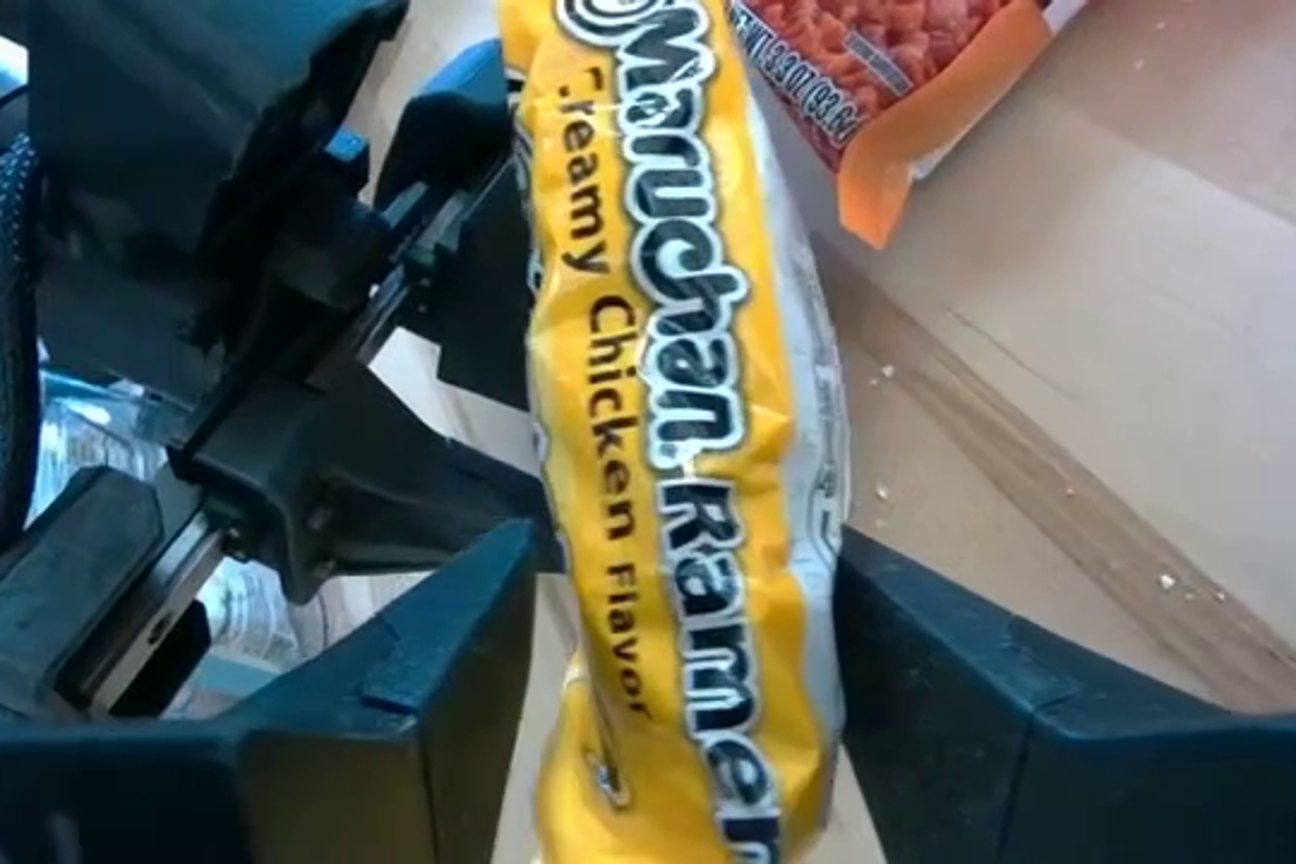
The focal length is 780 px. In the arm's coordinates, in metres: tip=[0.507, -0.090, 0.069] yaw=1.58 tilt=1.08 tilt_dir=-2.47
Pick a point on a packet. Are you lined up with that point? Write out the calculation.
Packet: pixel (678, 409)
Spot straight below the gripper: (915, 615)
Offset right in the picture: about 0.022 m (measured in the arm's xy plane; from this camera angle, the point appears left of the landing spot)
Offset up in the picture: about 0.009 m
Picture right, in the arm's axes = (cos(yaw), sin(yaw)) = (cos(1.58), sin(1.58)) = (-0.009, 1.000)
Picture up, in the arm's axes = (-sin(yaw), cos(yaw)) = (-1.000, -0.009)
Move = offset right * picture right + offset up * picture up = 0.022 * (-0.009, 1.000) + 0.009 * (-1.000, -0.009) = (-0.009, 0.022) m
Target = tip + move = (0.507, -0.090) + (-0.009, 0.022) = (0.498, -0.068) m
Length of the move = sqrt((-0.009)^2 + 0.022^2) = 0.024 m
Lined up (within 0.02 m)? 0.024 >= 0.02, so no
